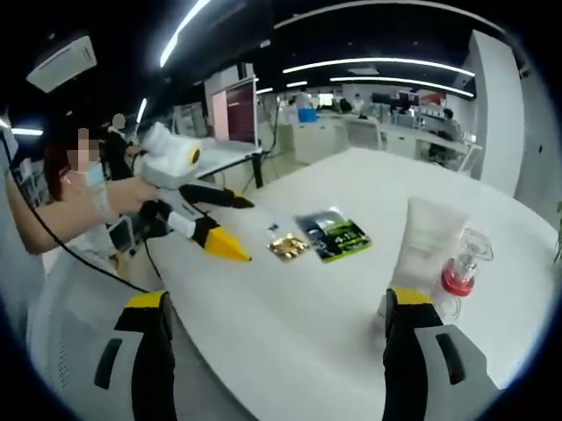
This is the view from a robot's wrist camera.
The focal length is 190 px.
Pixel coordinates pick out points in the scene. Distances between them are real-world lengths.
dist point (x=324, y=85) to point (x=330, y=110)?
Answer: around 78cm
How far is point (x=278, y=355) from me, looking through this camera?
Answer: around 19cm
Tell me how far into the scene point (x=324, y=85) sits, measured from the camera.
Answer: around 419cm
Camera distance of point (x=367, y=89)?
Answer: around 383cm
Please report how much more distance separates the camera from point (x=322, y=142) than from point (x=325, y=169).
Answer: around 178cm
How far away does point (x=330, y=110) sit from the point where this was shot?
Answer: around 449cm
